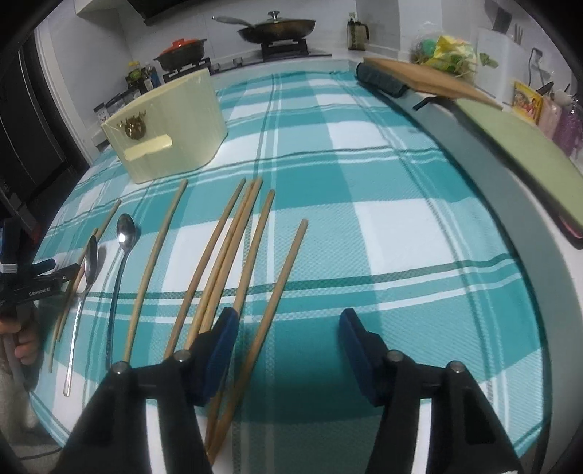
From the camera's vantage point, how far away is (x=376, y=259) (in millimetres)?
162

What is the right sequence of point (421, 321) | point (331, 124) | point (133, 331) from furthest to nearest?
point (331, 124) > point (133, 331) > point (421, 321)

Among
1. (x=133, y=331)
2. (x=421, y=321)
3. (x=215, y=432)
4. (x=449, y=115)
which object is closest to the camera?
(x=215, y=432)

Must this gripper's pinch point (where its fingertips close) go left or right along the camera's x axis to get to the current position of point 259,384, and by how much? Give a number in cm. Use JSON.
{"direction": "left", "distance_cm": 1.9}

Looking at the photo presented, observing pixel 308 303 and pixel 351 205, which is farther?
pixel 351 205

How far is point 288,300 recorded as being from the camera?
15.6 cm

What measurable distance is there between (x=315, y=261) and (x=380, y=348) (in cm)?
9.5

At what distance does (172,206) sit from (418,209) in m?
0.265

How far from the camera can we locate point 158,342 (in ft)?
0.485

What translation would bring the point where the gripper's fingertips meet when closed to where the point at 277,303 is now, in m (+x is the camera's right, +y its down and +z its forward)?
(-0.009, 0.000, 0.026)

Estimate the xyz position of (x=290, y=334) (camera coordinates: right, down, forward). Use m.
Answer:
(0.002, 0.055, 0.142)

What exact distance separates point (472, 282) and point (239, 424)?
0.200m

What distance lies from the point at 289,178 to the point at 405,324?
0.181 metres

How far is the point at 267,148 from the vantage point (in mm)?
276

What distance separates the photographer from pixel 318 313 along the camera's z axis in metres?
0.147

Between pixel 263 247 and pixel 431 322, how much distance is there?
14.3 cm

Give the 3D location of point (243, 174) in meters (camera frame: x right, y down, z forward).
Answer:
(-0.052, -0.092, 0.250)

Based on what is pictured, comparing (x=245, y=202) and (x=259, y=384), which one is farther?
(x=245, y=202)

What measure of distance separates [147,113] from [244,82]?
0.500 metres

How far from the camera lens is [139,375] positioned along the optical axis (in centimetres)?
6.3

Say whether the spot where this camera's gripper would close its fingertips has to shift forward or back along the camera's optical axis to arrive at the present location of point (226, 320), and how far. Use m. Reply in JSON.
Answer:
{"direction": "back", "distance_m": 0.024}

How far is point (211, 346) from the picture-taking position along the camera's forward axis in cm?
8.4

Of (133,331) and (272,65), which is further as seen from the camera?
(272,65)

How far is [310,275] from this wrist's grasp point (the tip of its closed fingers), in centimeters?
4.3

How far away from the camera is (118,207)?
27.1 centimetres

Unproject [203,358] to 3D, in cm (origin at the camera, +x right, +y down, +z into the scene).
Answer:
(-3.3, 4.2, 7.7)

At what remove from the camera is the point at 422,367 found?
0.230ft
